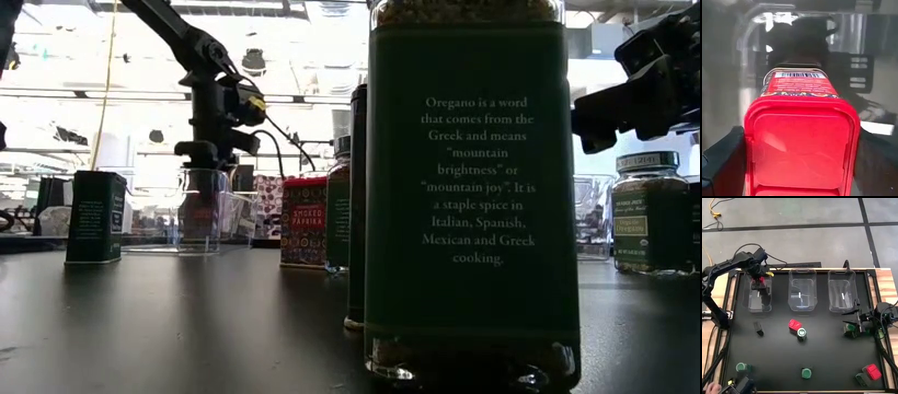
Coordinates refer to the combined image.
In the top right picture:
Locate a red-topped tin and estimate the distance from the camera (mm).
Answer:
(800, 149), 85 mm

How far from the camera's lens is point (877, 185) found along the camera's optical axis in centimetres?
8.1

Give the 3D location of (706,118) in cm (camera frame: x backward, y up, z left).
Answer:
(-19.0, -1.8, 8.4)

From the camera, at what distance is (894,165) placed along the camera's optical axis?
71mm

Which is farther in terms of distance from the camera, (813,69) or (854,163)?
(813,69)

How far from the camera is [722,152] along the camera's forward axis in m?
0.073

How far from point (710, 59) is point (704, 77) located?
0.055 feet

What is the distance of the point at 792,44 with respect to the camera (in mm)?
173

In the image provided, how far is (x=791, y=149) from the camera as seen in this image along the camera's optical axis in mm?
85

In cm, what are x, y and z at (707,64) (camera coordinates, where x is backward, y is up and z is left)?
(-17.7, 2.8, 7.7)

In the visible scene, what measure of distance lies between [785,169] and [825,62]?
0.108m

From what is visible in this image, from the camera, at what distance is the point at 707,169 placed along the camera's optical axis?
0.062m

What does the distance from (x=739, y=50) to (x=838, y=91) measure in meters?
0.086

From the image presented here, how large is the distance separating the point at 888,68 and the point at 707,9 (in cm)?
14.8

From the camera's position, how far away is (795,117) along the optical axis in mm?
82

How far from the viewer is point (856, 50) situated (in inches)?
6.84

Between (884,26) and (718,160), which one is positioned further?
(884,26)

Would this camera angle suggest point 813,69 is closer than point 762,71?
Yes
